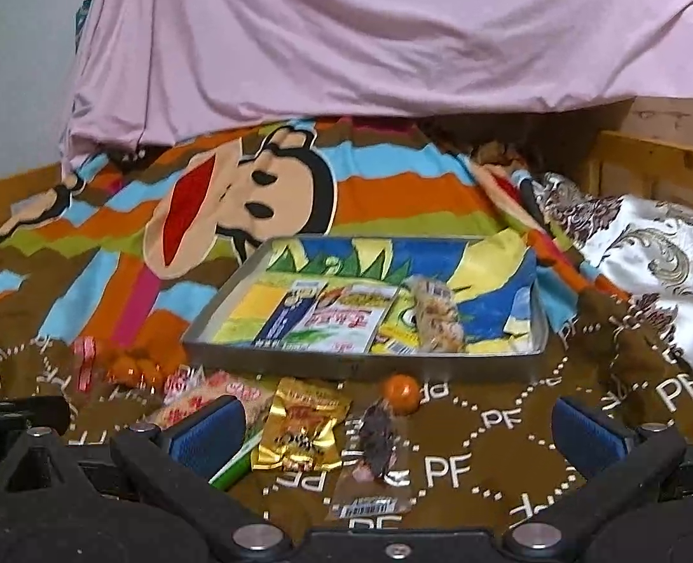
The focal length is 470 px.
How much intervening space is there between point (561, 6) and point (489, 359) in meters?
0.652

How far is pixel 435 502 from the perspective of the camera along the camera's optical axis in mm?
269

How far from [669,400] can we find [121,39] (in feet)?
3.933

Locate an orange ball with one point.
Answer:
[401, 391]

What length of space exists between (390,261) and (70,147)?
0.757 m

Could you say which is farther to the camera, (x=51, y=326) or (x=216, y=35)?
(x=216, y=35)

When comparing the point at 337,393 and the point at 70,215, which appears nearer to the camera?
the point at 337,393

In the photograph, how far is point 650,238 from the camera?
1.467ft

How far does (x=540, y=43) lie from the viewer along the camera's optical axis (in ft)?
2.266

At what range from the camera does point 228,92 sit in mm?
910

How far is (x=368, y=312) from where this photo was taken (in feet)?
1.592

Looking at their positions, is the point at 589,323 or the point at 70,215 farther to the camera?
the point at 70,215

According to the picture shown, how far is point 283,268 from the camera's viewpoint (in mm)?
642

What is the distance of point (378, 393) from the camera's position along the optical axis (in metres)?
0.400

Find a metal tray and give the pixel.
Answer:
(355,359)

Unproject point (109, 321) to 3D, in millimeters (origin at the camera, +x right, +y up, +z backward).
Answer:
(-289, -47, -526)

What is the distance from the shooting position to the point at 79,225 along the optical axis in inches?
29.46

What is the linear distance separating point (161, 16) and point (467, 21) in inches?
28.74

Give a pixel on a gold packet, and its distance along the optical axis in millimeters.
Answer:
(301, 422), 353 millimeters

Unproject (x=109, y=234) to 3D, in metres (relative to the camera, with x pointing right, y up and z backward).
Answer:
(-0.374, 0.074, -0.679)
